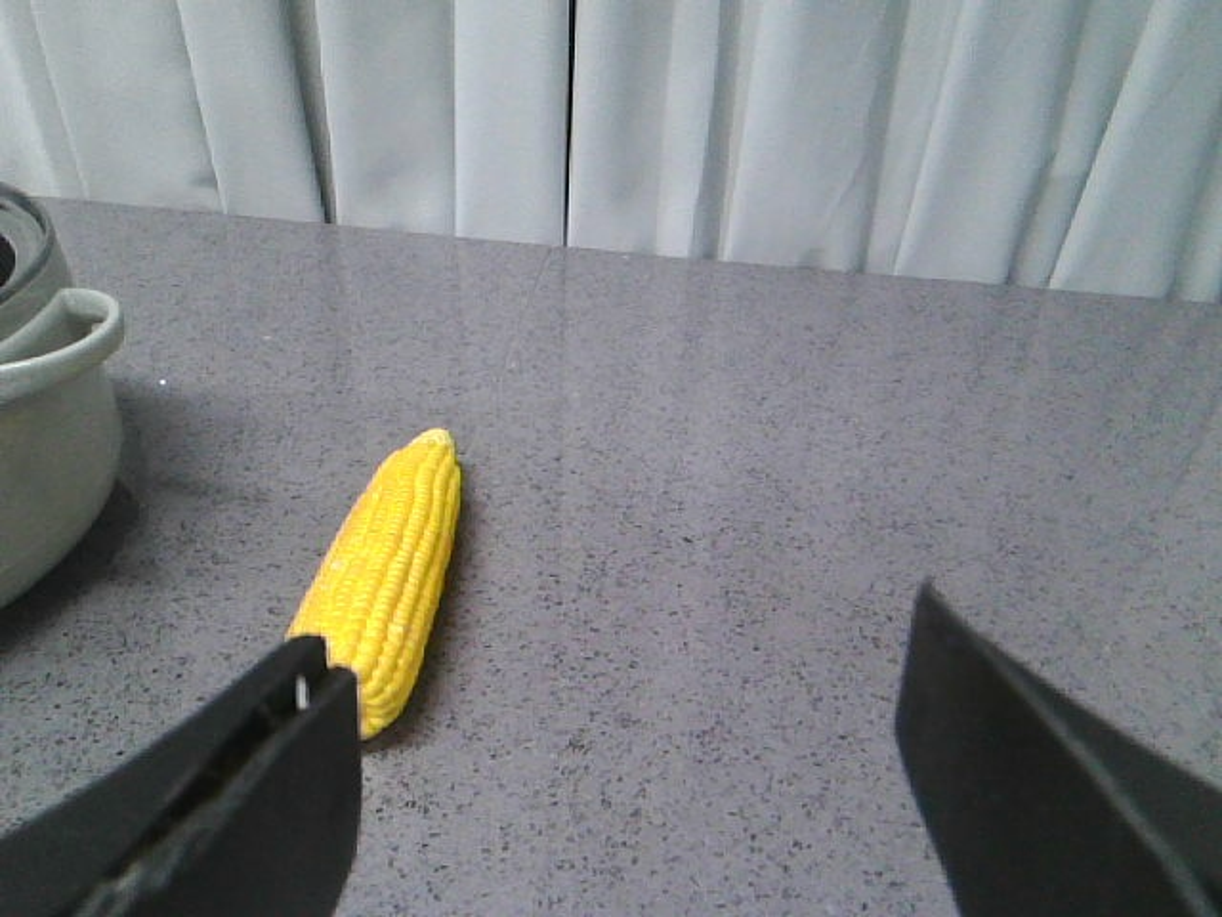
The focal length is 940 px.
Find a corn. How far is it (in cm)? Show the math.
Pixel: (371, 600)
Endpoints: (328, 549), (437, 600)
Size in pixels = sqrt((437 - 328)^2 + (600 - 549)^2) = 120 px
Actual size ≈ 4.9 cm
Distance from the camera = focal length * actual size / size in pixels = 940 * 4.9 / 120 = 38.4 cm
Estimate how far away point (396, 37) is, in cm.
70.3
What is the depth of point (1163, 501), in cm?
52.2
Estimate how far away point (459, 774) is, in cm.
34.8
